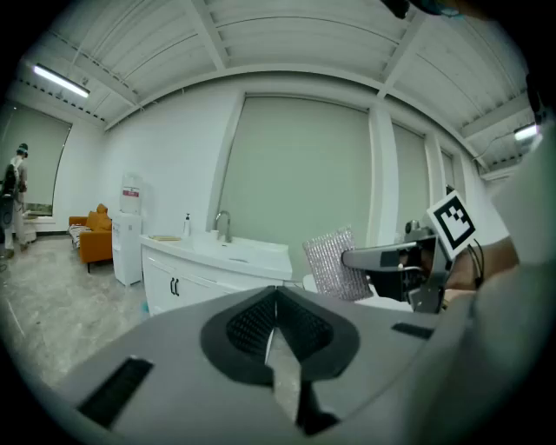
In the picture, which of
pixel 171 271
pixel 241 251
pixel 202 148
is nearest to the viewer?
pixel 171 271

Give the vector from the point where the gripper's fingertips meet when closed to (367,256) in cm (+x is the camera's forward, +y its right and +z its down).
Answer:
(4.1, 11.1, -0.7)

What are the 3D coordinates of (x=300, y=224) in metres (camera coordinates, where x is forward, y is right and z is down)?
(1.237, 0.221, 0.026)

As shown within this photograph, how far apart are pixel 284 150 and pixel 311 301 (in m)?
1.43

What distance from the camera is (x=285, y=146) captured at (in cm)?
126.0

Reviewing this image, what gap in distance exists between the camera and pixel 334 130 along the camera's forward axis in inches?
48.53

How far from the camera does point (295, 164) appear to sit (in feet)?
4.10

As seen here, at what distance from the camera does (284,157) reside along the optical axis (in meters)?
1.26

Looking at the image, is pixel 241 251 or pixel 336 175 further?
pixel 336 175

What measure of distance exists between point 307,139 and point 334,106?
68.2cm

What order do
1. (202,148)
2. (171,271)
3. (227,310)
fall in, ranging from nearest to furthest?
(227,310), (171,271), (202,148)

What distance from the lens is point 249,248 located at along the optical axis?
1009mm

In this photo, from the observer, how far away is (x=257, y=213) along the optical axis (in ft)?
4.14

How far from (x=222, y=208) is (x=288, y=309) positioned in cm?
134.3

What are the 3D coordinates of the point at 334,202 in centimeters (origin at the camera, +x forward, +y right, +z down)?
(122.4, 57.1, -18.8)

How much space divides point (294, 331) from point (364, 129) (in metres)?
1.94

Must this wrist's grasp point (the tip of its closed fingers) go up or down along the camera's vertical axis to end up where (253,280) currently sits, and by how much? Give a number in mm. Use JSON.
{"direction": "down", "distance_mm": 240}

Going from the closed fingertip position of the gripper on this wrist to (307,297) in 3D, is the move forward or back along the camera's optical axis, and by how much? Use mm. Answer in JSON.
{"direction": "back", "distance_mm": 30}

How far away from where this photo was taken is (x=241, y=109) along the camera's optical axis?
1.29 m

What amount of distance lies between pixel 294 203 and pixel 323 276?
3.561 ft

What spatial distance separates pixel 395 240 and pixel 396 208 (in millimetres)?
328

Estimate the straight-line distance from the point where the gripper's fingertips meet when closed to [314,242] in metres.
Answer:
0.12

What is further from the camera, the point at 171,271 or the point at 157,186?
the point at 157,186

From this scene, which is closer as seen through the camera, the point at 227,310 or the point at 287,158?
the point at 227,310

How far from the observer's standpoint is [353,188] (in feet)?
3.99

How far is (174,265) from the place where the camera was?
2.132 feet

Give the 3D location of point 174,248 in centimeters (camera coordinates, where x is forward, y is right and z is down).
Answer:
(62.8, -58.4, 14.9)
